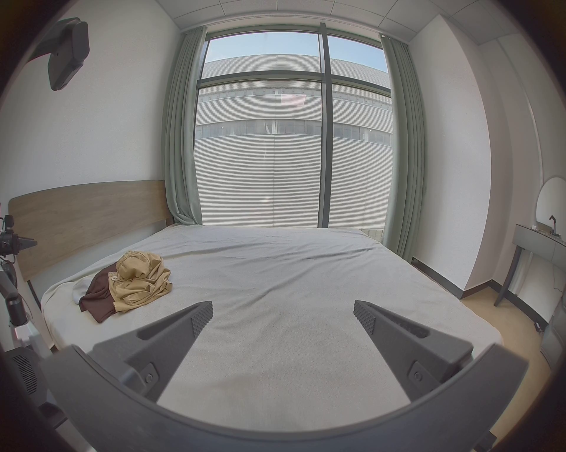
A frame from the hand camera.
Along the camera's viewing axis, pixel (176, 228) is 51.3 in out.
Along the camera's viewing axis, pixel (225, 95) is 50.4 in out.
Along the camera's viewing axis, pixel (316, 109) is 52.9 in out.
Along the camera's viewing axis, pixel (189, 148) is 49.6 in out.
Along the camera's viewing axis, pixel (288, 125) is 54.7 in out.
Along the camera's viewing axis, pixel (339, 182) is 56.2 in out.
